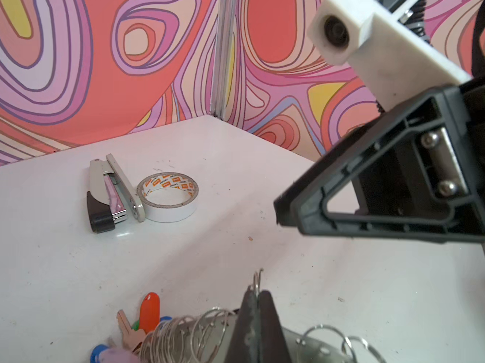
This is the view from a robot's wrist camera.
### Which image half, left or right, should the arm drop a lid in so it shares a side with the tape roll?
Left.

### If the two vertical halves of the frame changed places, would the stapler be found to the right of the centre line?
Yes.

### If the stapler were dragged vertically to the bottom of the photo, would the bottom-left quarter contain it?
Yes.

